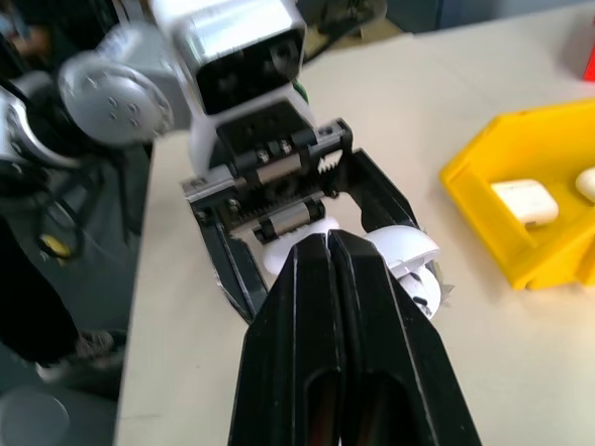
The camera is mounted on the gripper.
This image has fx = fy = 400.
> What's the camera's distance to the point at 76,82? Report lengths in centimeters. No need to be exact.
I'd estimate 22 centimeters.
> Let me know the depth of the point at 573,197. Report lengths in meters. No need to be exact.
Roughly 0.34 meters from the viewpoint.
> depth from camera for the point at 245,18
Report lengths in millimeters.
Somewhere near 134 millimeters.
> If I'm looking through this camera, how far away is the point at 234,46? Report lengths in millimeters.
It's 134 millimeters away.
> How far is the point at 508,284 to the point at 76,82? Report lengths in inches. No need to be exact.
approx 12 inches
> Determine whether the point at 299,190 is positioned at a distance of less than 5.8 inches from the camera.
no
